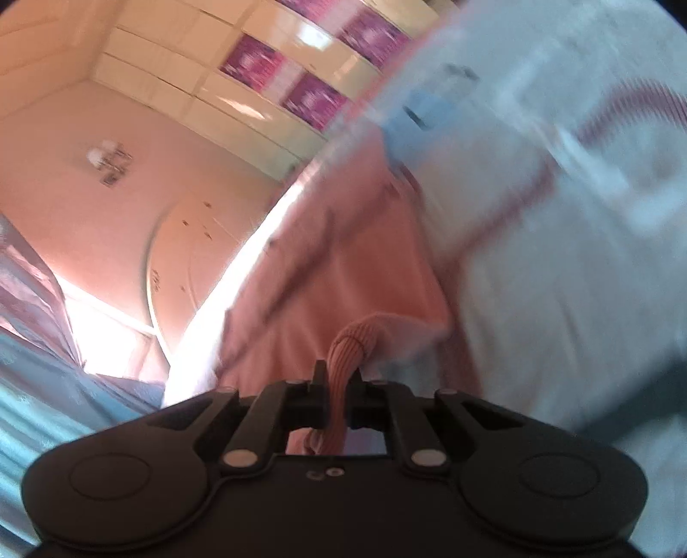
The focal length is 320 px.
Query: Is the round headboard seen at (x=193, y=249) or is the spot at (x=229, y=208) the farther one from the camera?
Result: That would be the spot at (x=229, y=208).
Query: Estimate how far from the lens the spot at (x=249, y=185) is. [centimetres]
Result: The camera is 242.9 centimetres from the spot at (x=249, y=185).
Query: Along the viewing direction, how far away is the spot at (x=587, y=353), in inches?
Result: 4.4 inches or so.
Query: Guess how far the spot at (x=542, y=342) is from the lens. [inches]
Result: I'd say 5.3 inches.
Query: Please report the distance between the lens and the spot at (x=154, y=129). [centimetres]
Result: It's about 197.2 centimetres away.
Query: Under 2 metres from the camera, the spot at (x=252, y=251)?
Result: Yes
